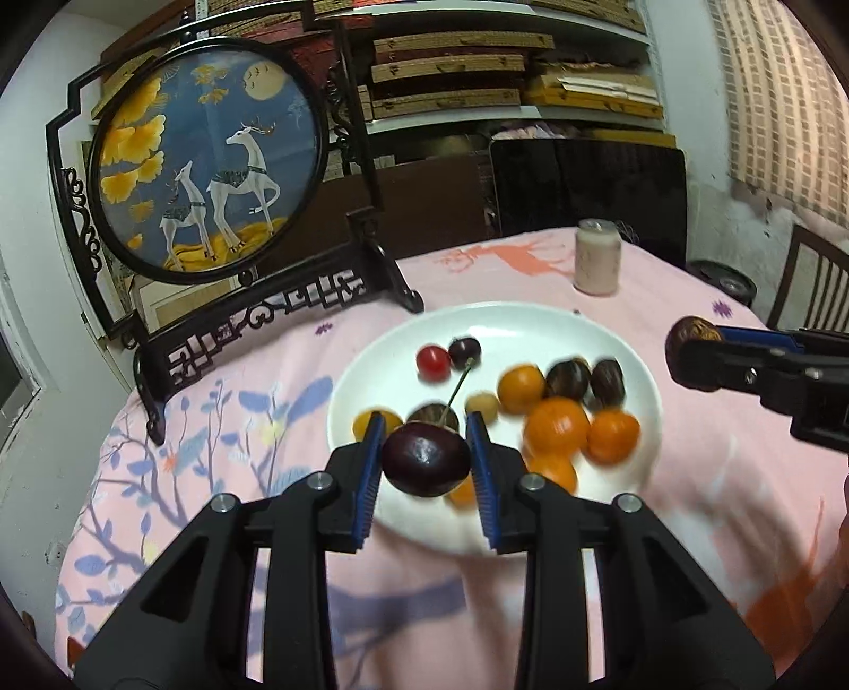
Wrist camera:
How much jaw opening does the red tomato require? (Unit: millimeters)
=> 31
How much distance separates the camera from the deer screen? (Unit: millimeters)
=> 272
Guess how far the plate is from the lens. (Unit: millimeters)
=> 290
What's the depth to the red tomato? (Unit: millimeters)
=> 281
